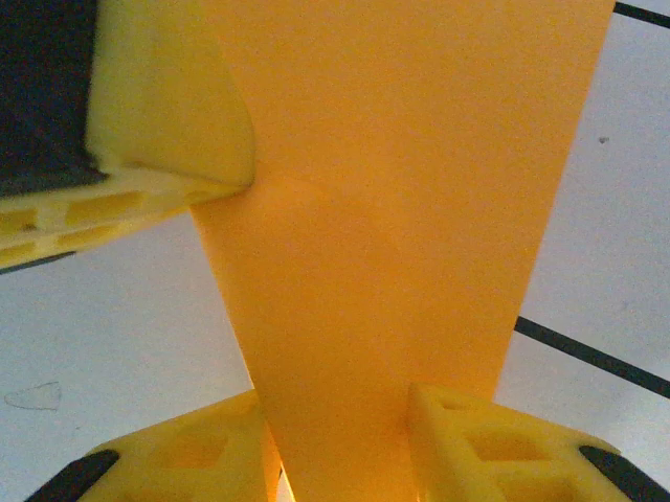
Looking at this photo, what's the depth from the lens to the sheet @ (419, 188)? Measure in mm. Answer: approximately 111 mm
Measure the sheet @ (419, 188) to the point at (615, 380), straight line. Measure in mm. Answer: approximately 67 mm
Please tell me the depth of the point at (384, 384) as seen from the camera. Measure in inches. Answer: approximately 4.0 in
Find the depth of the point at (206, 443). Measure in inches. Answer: approximately 2.8 in
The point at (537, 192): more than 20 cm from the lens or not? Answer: no
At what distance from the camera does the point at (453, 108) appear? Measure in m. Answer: approximately 0.115 m
